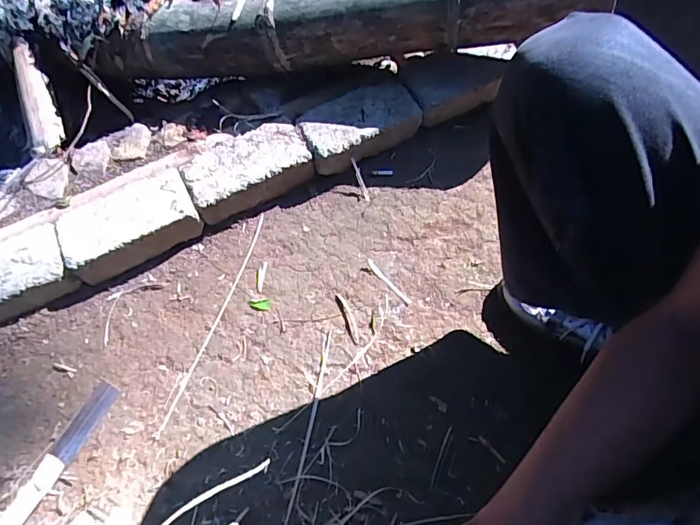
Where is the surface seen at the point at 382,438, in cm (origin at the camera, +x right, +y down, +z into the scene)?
(4.5, 24.0, 63.5)

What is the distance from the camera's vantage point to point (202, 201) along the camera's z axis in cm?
74.9

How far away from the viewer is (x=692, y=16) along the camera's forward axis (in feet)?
3.131

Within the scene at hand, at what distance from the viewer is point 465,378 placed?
660 mm

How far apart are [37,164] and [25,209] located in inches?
3.45

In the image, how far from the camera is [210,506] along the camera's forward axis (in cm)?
61.3

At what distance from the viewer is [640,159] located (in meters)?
0.343

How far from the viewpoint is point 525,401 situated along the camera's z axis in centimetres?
63.2

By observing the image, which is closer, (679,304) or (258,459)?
(679,304)

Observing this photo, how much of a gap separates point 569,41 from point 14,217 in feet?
2.799

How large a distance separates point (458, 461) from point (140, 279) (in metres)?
0.568

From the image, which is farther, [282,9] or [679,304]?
[282,9]

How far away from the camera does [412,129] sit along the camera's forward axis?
32.71 inches

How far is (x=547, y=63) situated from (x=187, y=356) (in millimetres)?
618

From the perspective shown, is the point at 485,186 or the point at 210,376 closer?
the point at 210,376

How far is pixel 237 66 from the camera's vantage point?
81.7cm

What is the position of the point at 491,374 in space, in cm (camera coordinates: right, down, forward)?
(20.2, 15.9, 65.9)

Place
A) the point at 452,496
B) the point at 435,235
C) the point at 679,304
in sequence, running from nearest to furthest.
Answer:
the point at 679,304
the point at 452,496
the point at 435,235

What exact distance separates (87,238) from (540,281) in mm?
665

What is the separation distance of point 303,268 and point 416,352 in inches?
8.97

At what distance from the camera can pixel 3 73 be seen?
0.904 metres

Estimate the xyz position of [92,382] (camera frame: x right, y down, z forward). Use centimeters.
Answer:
(-39.3, 18.3, 70.8)

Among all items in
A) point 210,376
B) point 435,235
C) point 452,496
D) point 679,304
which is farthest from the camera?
point 435,235
